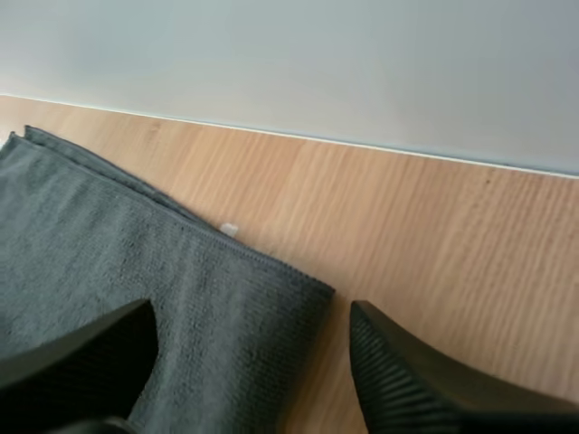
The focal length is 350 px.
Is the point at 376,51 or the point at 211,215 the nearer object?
the point at 376,51

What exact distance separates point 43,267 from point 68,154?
104mm

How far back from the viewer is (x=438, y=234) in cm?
13.2

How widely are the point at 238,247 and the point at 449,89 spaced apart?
0.369 feet

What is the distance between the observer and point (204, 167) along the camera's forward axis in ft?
0.68

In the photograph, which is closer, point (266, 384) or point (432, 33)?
point (432, 33)

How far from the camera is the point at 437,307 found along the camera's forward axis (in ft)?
0.40

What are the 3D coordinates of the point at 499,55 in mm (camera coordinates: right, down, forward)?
(53, -42, 89)

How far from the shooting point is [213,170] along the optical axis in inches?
8.00

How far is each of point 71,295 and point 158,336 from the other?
8.4 centimetres

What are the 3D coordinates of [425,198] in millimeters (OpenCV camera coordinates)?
(53, -9, 140)

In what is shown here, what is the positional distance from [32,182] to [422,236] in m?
0.32

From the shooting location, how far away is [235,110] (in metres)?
0.19

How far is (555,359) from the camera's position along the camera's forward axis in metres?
0.10

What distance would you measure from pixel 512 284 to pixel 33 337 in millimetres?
258

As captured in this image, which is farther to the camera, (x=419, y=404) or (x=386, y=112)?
(x=386, y=112)

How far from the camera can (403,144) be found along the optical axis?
5.81 inches

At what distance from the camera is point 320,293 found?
143 mm

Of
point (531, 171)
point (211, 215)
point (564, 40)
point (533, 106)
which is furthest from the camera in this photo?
point (211, 215)

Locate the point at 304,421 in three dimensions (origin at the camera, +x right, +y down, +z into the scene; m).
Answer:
(0.004, 0.074, 0.128)

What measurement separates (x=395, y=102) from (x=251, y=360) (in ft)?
0.38

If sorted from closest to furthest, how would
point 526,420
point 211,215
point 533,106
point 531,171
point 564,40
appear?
point 526,420
point 564,40
point 533,106
point 531,171
point 211,215

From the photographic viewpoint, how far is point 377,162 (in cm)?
15.6
